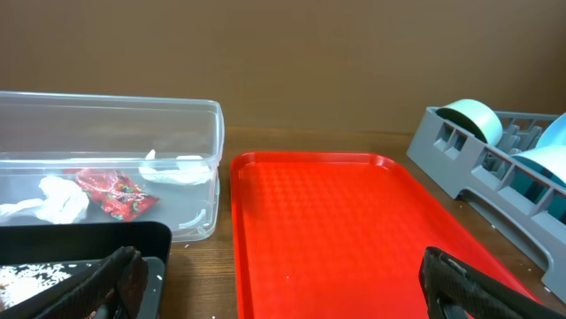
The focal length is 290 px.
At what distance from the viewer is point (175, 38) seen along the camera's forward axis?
0.51 m

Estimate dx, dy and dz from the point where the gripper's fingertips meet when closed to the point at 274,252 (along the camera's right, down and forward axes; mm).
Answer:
(-9, 70, 227)

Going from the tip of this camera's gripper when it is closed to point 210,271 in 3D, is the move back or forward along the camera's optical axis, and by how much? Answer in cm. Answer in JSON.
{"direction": "forward", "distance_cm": 19.7}

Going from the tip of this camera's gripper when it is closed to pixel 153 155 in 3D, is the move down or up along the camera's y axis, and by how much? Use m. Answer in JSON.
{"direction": "up", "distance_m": 0.041}

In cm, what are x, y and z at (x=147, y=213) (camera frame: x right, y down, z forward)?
(-14.4, 5.5, 30.2)

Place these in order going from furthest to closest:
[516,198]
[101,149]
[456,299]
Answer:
1. [101,149]
2. [516,198]
3. [456,299]

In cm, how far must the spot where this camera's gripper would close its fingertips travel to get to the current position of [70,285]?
5.7

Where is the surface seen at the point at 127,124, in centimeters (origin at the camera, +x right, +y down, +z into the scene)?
(-22.0, -5.1, 40.3)

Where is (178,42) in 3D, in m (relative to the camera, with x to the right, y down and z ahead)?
(-0.187, -0.211, 0.508)

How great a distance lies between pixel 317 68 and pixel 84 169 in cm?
44.5

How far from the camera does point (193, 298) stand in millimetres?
266

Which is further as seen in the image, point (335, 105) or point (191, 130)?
point (335, 105)

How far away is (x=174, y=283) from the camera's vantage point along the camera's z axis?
0.28m

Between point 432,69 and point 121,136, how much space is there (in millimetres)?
610

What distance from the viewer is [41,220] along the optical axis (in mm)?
283

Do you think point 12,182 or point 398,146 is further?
point 398,146

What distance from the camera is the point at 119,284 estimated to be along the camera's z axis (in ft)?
0.27

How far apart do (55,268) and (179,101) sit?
242 millimetres

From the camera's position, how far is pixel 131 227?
27.6 cm

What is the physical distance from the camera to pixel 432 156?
51.3 cm

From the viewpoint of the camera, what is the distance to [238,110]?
0.59 m

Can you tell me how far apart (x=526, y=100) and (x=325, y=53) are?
0.53 m

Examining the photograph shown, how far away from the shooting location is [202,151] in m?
0.46

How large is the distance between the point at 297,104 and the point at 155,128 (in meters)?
0.30

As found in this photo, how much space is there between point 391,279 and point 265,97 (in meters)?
0.41

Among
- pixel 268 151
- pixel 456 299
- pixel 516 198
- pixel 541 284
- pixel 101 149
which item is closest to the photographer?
pixel 456 299

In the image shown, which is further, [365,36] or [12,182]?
[365,36]
